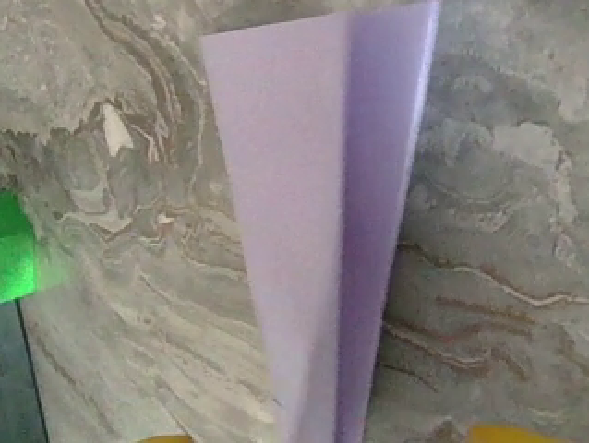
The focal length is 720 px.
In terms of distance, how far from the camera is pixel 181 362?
25.6 cm

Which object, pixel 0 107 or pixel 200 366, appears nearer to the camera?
pixel 200 366

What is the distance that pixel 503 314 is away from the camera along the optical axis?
0.420ft

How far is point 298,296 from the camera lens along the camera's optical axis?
17.9 cm

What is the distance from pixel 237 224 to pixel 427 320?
2.72 inches

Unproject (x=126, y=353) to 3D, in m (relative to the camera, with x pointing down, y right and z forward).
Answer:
(0.054, -0.069, 0.302)

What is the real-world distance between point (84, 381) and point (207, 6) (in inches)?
9.69

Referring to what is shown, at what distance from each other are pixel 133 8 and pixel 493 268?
136mm

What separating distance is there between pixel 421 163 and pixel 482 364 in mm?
40

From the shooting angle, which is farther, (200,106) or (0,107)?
(0,107)

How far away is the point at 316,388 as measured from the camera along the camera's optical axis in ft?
0.604

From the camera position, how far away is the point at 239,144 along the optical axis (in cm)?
18.1

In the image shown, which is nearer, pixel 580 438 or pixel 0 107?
pixel 580 438

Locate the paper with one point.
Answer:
[322,192]

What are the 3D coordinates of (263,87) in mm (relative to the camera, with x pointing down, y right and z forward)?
(-31, -7, 165)

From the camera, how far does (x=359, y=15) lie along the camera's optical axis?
0.133 m

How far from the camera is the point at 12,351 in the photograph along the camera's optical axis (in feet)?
1.431

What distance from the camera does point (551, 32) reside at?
0.341 ft
